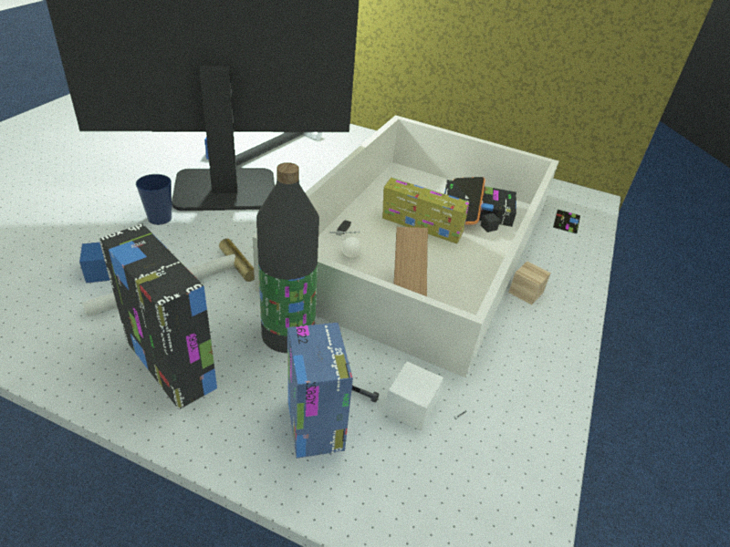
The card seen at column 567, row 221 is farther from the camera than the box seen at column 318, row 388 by 0.61 metres.
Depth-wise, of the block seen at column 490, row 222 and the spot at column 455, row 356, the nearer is the spot at column 455, row 356.
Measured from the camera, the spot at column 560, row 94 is 1.31 metres away.
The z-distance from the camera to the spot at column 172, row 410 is 0.79 metres.
